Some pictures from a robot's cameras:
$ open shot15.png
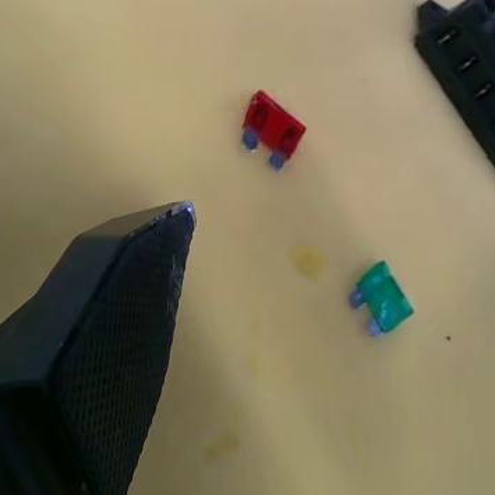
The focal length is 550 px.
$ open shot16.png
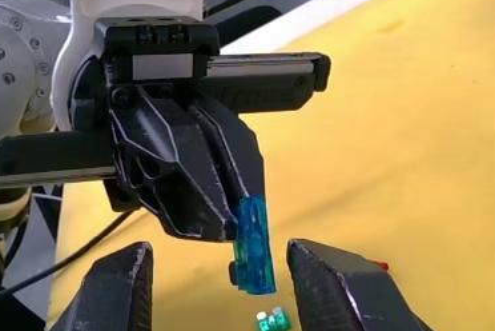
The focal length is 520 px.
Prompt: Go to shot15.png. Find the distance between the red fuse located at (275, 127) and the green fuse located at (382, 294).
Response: 5.4 centimeters.

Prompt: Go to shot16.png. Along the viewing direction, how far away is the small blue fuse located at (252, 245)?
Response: 9.4 centimeters.

